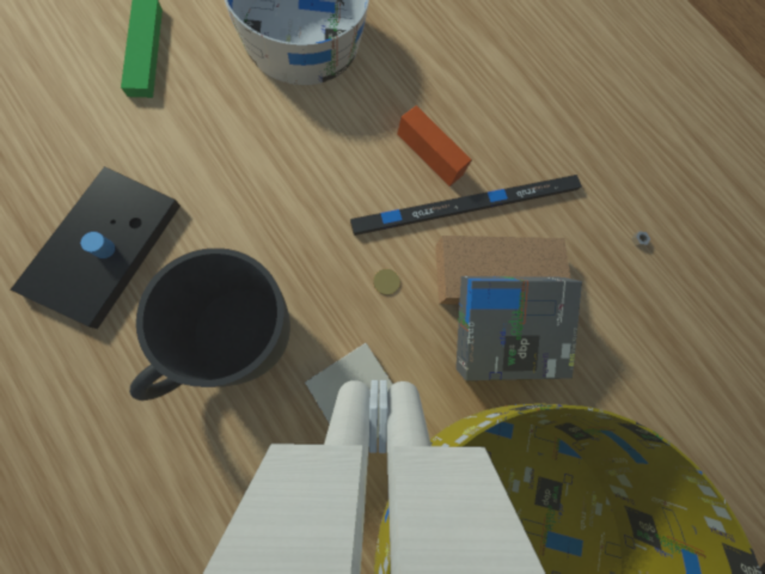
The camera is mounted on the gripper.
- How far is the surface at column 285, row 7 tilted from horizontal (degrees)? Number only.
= 0
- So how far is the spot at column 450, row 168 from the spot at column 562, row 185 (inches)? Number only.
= 5
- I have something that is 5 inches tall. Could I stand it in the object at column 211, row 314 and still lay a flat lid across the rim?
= No
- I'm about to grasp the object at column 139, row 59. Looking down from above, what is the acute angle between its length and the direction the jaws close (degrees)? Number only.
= 86
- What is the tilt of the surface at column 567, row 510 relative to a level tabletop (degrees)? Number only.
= 0
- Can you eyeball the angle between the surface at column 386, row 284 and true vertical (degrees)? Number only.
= 90
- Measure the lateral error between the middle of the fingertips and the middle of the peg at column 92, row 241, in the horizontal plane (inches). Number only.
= 9
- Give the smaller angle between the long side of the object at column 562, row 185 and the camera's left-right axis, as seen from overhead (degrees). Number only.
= 15
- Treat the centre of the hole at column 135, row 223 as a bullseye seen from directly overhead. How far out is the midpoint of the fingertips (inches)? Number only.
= 9
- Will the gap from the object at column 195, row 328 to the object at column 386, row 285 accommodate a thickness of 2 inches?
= Yes
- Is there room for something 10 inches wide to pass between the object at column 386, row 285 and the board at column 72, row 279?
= No
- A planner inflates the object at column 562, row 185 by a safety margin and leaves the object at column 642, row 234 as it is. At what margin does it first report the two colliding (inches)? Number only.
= 3
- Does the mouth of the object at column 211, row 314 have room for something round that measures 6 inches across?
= No
